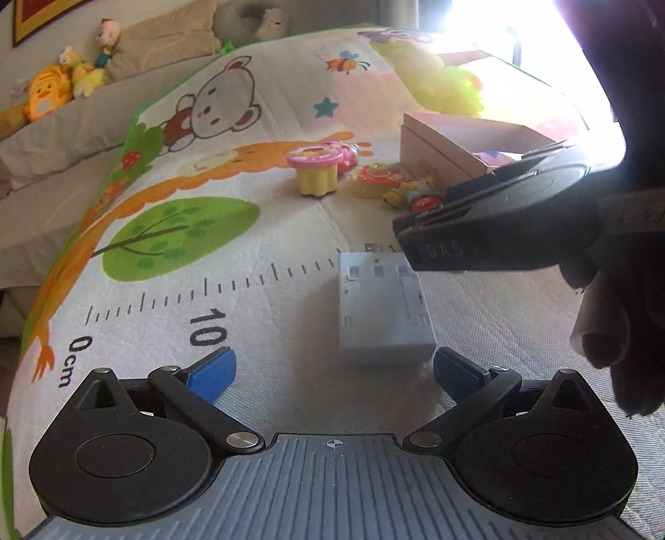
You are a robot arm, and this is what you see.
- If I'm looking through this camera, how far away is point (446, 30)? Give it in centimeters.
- It's 92.5 cm away.
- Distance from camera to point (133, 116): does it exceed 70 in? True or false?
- False
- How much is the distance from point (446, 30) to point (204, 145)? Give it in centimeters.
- About 110.6 cm apart.
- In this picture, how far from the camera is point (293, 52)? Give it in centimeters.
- Around 54.2 cm.
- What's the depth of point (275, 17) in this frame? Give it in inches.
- It's roughly 36.6 in from the lens.
